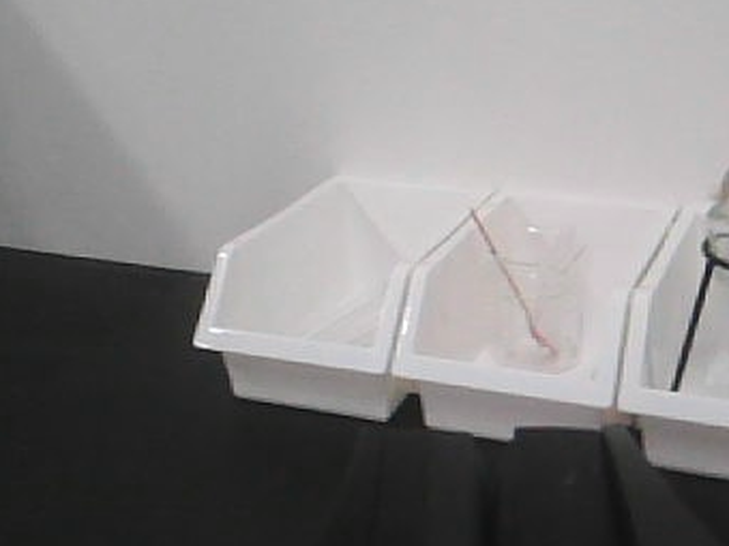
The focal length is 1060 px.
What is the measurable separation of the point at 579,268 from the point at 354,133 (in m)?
0.241

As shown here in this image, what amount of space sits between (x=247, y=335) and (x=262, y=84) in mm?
278

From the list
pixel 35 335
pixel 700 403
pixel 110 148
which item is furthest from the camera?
pixel 110 148

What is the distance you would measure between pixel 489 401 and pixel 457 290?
9.8 cm

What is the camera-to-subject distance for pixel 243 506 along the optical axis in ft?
2.288

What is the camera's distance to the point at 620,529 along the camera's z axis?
0.315ft

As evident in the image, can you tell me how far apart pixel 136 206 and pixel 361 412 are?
16.13 inches

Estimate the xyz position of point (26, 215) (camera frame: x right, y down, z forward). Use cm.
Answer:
(-34.5, -6.1, 115.0)

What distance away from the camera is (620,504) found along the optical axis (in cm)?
9.9

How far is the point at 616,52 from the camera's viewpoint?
0.806 m

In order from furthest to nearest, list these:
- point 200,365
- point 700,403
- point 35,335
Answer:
1. point 35,335
2. point 200,365
3. point 700,403

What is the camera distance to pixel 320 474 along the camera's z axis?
722mm

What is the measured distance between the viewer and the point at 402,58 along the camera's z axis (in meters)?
0.891

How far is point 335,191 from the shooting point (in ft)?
3.059

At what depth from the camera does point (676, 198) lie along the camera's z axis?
2.733ft

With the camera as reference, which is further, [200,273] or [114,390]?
[200,273]

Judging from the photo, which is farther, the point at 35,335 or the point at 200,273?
the point at 200,273

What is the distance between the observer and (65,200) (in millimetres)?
1120

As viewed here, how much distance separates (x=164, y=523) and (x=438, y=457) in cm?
61.3

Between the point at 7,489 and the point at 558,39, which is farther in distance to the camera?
the point at 558,39

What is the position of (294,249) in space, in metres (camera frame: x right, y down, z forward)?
(-0.056, -0.020, 0.880)

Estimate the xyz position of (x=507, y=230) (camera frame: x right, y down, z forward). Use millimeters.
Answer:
(116, -35, 856)

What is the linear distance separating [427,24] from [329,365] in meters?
0.304
